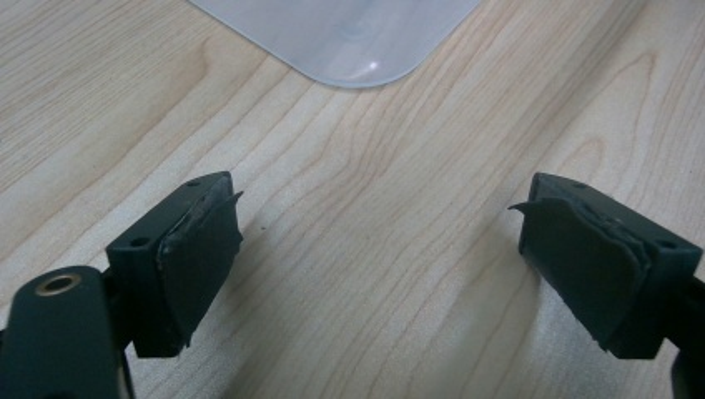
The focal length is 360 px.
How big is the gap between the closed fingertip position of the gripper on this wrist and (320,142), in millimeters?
29

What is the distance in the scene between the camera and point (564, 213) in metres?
0.075

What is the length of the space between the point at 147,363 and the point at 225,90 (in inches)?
3.38

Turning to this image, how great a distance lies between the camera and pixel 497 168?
112 mm

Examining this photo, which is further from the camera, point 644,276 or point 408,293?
point 408,293

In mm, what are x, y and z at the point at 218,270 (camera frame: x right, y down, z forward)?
(-30, 16, 81)

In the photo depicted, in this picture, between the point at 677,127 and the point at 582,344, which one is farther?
the point at 677,127

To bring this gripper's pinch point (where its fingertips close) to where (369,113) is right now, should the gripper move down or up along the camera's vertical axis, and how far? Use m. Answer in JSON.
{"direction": "up", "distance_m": 0.031}

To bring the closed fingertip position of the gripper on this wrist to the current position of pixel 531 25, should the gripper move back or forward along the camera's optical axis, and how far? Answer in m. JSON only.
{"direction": "forward", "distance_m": 0.026}

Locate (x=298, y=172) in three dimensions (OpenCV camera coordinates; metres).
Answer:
(-0.017, -0.009, 0.111)

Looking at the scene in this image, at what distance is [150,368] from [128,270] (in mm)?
43

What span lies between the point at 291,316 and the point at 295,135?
5.6cm

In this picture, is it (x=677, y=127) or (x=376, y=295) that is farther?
(x=677, y=127)

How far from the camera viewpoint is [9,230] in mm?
103

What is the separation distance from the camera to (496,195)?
0.355 feet

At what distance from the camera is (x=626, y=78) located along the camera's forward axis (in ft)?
0.418

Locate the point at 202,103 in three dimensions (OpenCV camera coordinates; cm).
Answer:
(-5.1, -3.2, 12.1)

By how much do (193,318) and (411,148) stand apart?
7.8 centimetres

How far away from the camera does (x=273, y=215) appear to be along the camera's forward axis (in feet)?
0.345

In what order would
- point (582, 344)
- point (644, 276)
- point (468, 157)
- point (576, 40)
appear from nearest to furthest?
point (644, 276) < point (582, 344) < point (468, 157) < point (576, 40)

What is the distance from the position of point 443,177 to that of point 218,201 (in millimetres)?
65

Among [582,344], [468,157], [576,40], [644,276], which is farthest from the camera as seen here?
[576,40]

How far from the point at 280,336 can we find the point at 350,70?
0.090 meters

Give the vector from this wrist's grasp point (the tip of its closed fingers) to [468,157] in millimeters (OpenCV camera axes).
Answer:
(26, -15, 2)

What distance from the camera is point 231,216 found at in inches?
3.44

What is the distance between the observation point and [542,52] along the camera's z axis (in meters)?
0.132

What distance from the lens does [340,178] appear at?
0.110 metres
